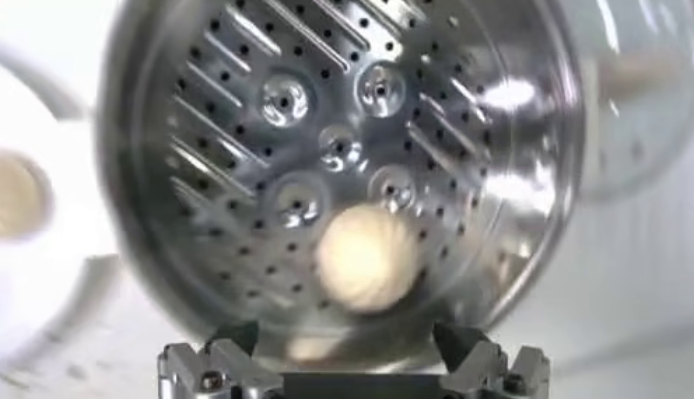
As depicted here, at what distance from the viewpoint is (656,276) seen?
2.001 feet

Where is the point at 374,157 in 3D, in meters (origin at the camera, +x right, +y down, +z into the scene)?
(0.021, -0.033, 0.373)

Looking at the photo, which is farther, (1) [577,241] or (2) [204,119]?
(1) [577,241]

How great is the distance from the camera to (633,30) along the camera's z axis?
0.594 m

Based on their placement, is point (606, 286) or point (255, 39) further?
point (606, 286)

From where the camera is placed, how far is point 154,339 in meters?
0.478

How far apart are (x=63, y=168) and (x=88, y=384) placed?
0.230m

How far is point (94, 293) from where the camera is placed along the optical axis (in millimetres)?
454

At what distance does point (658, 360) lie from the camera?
1.626ft

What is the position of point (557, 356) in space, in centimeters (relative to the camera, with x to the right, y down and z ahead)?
(24.3, 18.1, 53.1)

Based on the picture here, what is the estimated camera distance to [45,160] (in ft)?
1.424

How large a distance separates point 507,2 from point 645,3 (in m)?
0.365

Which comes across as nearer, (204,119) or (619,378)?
(204,119)

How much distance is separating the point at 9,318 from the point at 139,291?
0.424 feet

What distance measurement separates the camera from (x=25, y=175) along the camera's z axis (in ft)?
1.410

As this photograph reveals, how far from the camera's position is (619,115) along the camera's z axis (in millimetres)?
600

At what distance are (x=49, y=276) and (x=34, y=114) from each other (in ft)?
0.528
